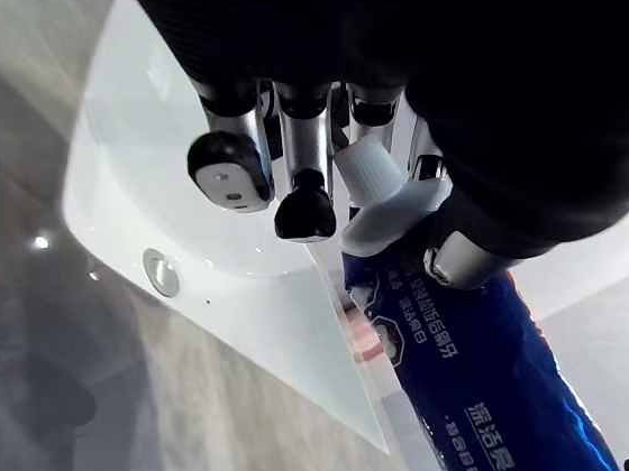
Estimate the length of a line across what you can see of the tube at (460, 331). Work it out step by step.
Physical span: about 4.0 cm
Edges: (394, 369), (519, 298)
Span in the image = sqrt((519 - 394)^2 + (369 - 298)^2) = 144 px
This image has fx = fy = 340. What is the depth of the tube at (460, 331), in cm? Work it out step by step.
Depth = focal length * physical span / span in the image = 340 * 4.0 / 144 = 9.4 cm
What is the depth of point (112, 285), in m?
0.13
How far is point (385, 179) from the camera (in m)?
0.11
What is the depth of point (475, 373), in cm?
8.4
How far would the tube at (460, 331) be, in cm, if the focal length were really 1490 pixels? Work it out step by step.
Depth = focal length * physical span / span in the image = 1490 * 4.0 / 144 = 41.4 cm
